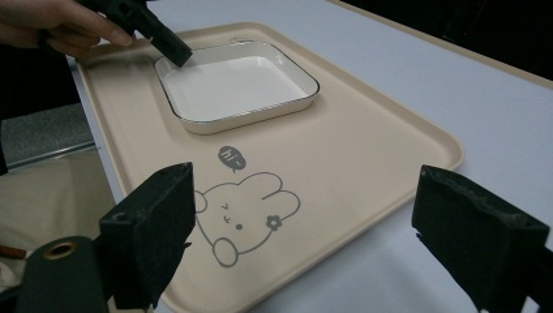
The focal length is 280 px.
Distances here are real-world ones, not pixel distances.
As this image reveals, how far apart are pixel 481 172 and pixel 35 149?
4.840 feet

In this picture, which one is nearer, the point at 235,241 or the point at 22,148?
the point at 235,241

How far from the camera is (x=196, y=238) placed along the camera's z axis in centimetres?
18.5

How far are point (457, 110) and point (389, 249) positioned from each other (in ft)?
0.71

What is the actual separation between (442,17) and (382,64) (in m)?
1.48

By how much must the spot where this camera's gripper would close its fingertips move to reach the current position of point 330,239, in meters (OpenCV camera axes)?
(0.028, 0.049, 0.077)

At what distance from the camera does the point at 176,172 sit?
0.09 metres

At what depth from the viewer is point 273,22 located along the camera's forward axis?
496mm

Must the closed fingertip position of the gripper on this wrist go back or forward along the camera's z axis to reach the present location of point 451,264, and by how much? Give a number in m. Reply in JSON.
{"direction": "back", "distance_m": 0.029}

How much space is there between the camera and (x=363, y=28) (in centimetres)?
49.0

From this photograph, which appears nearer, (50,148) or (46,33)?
(46,33)

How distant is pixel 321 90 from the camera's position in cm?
32.8

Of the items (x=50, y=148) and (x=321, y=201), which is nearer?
(x=321, y=201)

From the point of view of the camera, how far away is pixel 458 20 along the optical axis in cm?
149.2

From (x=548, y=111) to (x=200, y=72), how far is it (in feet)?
1.34

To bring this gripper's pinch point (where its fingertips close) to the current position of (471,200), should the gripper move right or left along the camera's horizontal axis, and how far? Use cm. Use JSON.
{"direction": "right", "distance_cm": 4.4}

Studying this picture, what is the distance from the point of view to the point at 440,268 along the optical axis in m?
0.18

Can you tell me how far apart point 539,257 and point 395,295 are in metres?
0.12

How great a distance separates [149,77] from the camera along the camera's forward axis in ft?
1.09

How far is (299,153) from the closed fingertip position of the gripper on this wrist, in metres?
0.14

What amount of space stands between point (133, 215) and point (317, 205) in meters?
0.16

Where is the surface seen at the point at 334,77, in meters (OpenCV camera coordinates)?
(0.072, -0.097, 0.350)

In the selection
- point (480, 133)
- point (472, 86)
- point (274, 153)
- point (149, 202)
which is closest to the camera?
point (149, 202)

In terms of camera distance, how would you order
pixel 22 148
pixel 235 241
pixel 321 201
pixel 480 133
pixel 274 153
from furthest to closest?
1. pixel 22 148
2. pixel 480 133
3. pixel 274 153
4. pixel 321 201
5. pixel 235 241

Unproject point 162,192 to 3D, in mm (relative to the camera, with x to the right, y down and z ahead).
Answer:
(-31, 10, 78)

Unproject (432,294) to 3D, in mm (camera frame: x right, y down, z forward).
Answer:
(93, 82, 167)

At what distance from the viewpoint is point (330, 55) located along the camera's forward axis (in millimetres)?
409
